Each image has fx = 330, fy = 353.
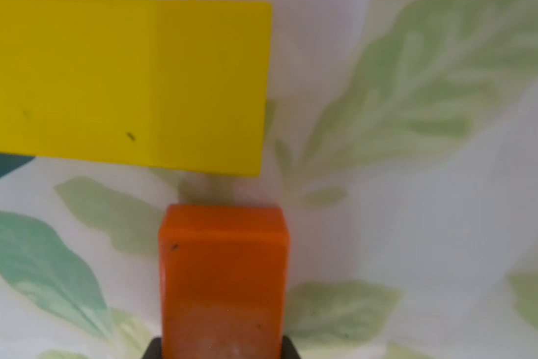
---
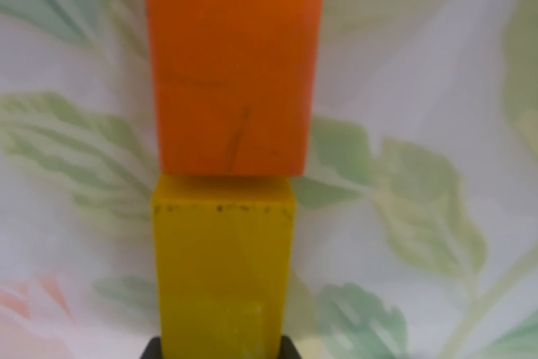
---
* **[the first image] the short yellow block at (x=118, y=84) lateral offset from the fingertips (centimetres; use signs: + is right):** -2.0
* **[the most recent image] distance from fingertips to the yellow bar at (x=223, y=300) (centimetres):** 2.8
